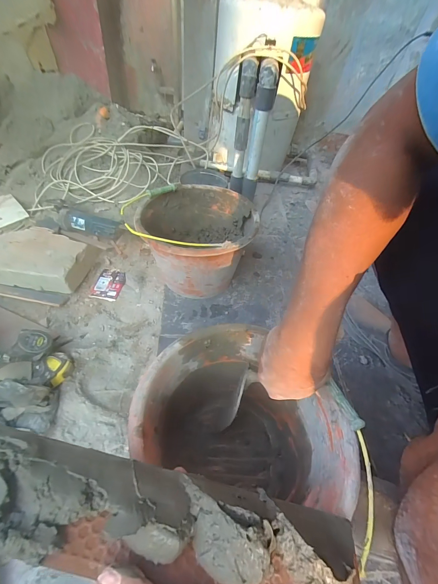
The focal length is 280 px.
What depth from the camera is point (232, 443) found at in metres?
0.500

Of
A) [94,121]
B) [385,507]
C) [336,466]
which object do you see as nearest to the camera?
[336,466]

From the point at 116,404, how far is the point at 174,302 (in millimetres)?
267

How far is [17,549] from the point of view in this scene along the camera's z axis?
0.693 ft

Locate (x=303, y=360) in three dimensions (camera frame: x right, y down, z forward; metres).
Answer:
(0.083, 0.066, 0.273)

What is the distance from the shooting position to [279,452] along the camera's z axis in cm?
48.9

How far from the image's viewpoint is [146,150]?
1.241 meters

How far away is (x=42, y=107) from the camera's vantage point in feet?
4.519

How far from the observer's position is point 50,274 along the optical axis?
0.764 metres

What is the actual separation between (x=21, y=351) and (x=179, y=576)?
1.778ft

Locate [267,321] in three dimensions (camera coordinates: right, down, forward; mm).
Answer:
(121, 73, 698)

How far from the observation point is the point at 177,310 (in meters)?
0.702

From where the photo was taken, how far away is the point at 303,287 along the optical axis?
27.9cm

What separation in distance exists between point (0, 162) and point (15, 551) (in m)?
1.680

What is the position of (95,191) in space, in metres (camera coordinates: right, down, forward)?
(-0.515, -0.418, 1.163)

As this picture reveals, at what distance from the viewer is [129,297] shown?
792 mm

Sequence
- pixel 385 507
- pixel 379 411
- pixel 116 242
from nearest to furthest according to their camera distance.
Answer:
pixel 385 507
pixel 379 411
pixel 116 242

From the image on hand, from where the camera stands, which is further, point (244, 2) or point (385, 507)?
point (244, 2)

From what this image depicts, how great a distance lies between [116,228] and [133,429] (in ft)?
2.394

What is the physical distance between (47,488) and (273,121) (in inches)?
45.68

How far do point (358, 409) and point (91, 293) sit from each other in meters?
0.741

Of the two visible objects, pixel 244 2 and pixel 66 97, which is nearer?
pixel 244 2
